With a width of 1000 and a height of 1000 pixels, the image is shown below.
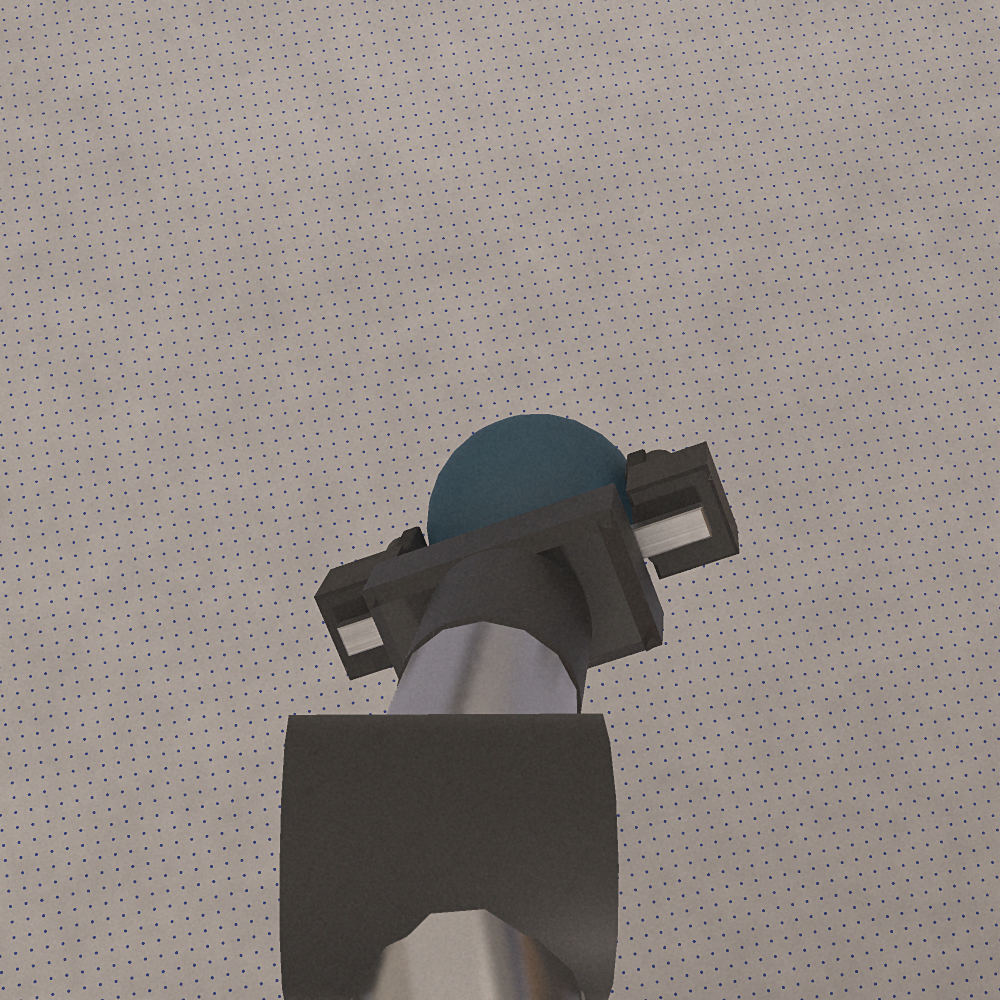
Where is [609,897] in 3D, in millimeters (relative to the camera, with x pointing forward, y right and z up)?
(307, 19, -69)

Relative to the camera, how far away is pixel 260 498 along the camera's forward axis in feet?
4.962

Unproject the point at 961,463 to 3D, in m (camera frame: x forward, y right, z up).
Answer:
(1.560, 0.410, 0.032)

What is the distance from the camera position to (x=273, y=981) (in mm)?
1371

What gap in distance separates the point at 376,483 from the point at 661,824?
0.379 metres

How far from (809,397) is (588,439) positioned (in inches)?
43.00

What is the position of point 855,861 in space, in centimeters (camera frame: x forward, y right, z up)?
(142.9, 29.0, -29.5)

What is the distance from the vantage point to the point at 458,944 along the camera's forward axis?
0.302 metres

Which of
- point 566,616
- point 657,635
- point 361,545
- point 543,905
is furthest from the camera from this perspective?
point 361,545

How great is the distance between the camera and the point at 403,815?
1.008ft

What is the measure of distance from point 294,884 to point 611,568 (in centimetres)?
16.1

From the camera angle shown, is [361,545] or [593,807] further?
[361,545]

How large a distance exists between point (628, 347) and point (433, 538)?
3.551ft

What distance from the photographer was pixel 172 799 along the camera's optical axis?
1.417 m

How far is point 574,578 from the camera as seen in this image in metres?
0.445

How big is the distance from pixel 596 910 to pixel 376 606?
16.0 cm

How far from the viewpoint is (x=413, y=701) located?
0.357m

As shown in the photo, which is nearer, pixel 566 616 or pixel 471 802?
pixel 471 802

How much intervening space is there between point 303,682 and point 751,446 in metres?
0.445

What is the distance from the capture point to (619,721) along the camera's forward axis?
1460mm

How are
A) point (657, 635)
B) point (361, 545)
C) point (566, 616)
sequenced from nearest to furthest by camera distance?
point (566, 616) < point (657, 635) < point (361, 545)

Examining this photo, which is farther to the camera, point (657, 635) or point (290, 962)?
point (657, 635)

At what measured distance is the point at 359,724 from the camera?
324 mm
